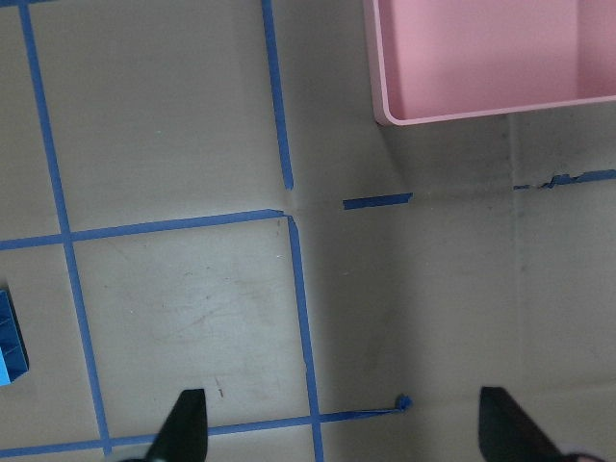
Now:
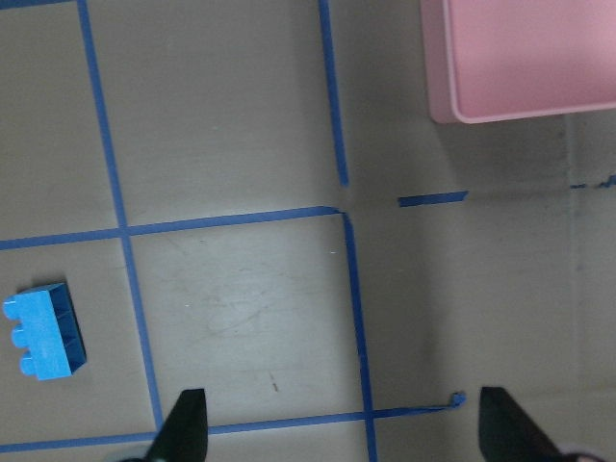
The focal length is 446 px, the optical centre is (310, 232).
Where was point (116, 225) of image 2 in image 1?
[59, 231]
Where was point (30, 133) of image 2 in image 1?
out of view
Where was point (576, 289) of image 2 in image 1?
[522, 290]
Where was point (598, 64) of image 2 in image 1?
[537, 66]
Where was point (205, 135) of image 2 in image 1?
[146, 138]
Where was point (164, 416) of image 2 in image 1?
[109, 423]
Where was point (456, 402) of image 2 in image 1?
[402, 405]
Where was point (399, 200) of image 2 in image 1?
[344, 203]
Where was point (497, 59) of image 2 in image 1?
[437, 62]
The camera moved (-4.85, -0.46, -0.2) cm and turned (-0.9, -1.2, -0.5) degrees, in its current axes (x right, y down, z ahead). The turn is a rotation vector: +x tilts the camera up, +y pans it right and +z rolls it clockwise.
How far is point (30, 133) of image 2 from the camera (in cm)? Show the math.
Same point in image 1: out of view, so can't triangulate
Depth by eye ≈ 46.1 cm
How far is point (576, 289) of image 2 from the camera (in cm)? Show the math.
Same point in image 1: (522, 290)
Lens distortion: small
Without the rotation = (522, 290) rotated by (0.9, 1.2, 0.5) degrees = (533, 285)
Shift in x = 533 − 576 = -43 px
Pixels from centre = 533 − 310 = 223 px
Depth = (focal length × move right − pixels from centre × move ahead) / shift = (446 × (-4.85) − 223 × (-0.2)) / (-43) = (-2163.1 − (-44.6)) / (-43) = -2118.5 / (-43) = 49.3 cm
